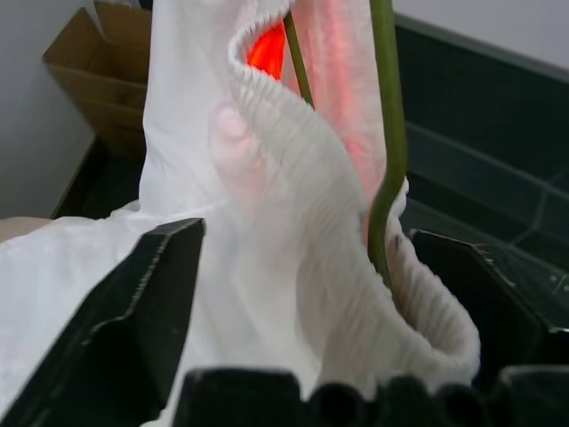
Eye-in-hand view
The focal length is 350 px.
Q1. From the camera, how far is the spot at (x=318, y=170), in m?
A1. 0.090 m.

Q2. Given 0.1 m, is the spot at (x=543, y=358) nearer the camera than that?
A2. Yes.

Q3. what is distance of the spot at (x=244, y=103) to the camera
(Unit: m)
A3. 0.108 m.

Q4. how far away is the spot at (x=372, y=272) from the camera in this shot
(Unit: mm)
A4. 69 mm.

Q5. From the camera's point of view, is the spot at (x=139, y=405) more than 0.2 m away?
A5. No.

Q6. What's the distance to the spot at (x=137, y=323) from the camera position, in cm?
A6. 6.1 cm.

